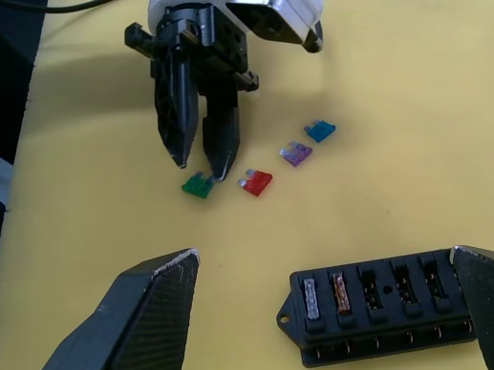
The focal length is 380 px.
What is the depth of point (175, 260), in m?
0.09
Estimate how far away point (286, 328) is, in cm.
20.6
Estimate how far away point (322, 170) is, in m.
0.27
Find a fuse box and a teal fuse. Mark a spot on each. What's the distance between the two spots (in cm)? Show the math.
Fuse box: at (383, 307), depth ~ 18.6 cm
Teal fuse: at (320, 130), depth ~ 28.7 cm
Offset across the image ~ 11.6 cm
Depth offset = 28.7 - 18.6 = 10.1 cm
Distance = sqrt(offset across the image**2 + depth offset**2) = sqrt(11.6**2 + 10.1**2) = 15.4 cm
